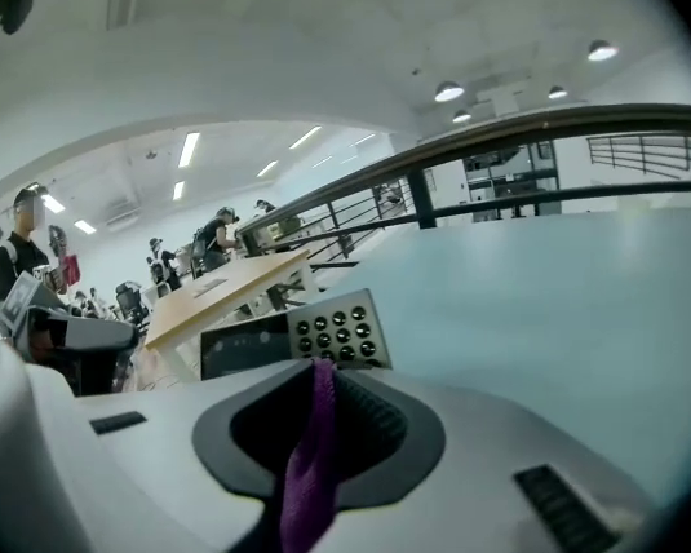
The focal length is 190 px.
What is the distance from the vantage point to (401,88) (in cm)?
317.6

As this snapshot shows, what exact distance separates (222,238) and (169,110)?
4.655ft

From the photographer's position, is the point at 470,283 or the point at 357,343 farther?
the point at 470,283

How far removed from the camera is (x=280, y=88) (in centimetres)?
163.7

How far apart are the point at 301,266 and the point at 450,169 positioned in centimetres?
702.6

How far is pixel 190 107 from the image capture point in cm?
102.8

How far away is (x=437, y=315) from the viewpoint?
248 mm

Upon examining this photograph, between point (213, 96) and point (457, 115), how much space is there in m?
5.805

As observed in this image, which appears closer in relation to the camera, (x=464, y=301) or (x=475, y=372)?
(x=475, y=372)

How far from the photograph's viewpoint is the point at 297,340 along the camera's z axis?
13.4cm

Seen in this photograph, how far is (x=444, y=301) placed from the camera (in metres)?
0.270

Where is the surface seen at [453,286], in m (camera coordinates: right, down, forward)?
(0.173, 0.017, 0.297)

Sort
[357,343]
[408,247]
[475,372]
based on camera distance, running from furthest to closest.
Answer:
1. [408,247]
2. [475,372]
3. [357,343]

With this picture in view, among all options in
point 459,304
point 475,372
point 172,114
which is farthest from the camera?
point 172,114

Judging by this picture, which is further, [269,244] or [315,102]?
[315,102]

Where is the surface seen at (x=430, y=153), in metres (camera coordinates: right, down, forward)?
(0.284, -0.391, 0.546)

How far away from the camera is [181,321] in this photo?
1.840ft

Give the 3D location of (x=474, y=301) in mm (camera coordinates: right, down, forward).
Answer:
(176, 35, 245)

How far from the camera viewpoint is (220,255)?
6.423 ft

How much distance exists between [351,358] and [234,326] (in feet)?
0.327

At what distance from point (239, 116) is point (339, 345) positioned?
243.7cm

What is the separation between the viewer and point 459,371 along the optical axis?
0.548 ft

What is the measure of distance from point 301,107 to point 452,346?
9.443ft
